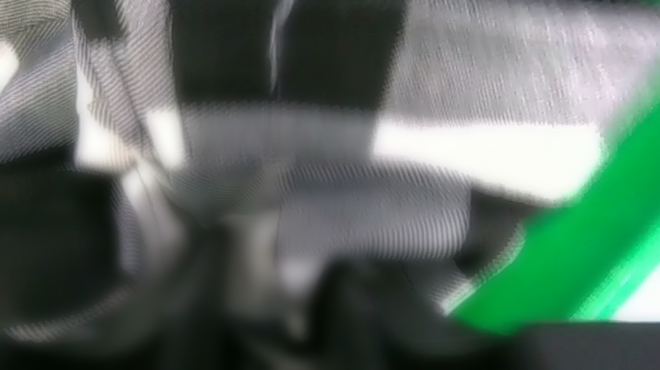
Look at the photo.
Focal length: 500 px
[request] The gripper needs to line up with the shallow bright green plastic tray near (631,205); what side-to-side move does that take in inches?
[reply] Right 3.7 inches
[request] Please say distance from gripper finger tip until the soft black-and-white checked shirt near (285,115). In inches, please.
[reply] Approx. 2.5 inches
